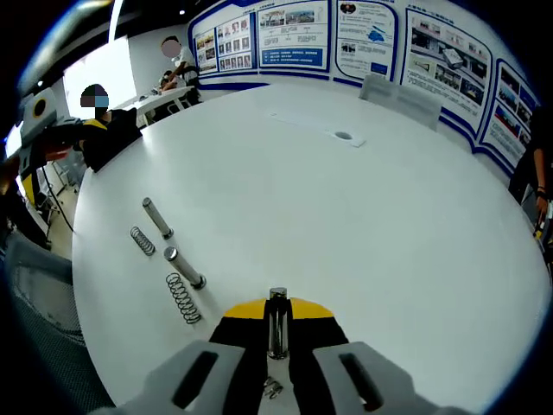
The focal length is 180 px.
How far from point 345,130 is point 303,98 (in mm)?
347

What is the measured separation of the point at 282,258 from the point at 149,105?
221.8 centimetres

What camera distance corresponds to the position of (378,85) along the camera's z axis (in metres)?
0.65

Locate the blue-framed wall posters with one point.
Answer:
(298, 21)

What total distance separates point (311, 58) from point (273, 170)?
2.31 m

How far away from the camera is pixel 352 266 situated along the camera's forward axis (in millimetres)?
167

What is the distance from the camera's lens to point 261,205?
226 mm

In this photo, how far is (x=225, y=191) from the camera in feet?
0.81

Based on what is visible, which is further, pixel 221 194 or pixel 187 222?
pixel 221 194

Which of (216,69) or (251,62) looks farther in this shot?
(216,69)

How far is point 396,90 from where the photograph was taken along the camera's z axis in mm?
600

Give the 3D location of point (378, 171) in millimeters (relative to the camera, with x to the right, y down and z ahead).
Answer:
(173, -74, 279)

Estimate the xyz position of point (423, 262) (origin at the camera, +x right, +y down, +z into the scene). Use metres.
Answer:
(0.172, 0.058, 0.162)

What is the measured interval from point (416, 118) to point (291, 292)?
0.94 m

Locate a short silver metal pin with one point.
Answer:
[276, 332]

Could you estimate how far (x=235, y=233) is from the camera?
0.20m

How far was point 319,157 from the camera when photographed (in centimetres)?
30.2

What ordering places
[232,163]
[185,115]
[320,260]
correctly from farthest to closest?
[185,115] > [232,163] > [320,260]

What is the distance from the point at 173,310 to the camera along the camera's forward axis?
0.14 meters
